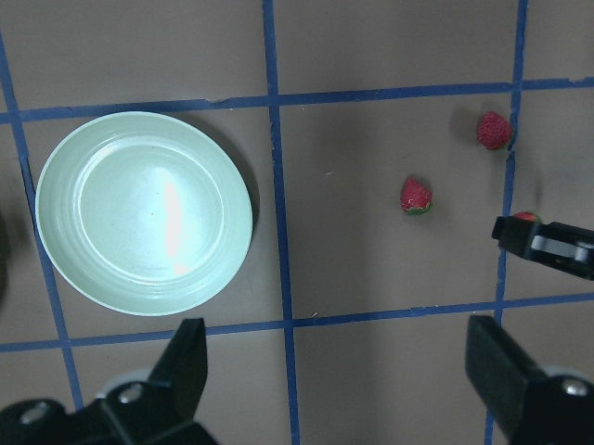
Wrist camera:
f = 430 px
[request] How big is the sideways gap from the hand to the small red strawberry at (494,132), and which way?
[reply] Right: 162mm
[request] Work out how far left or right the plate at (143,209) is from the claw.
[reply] Left: 176mm
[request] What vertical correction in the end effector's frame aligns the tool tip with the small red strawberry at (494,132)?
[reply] Up: 69mm
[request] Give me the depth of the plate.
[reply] 427mm
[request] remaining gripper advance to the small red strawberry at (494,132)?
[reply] 275mm
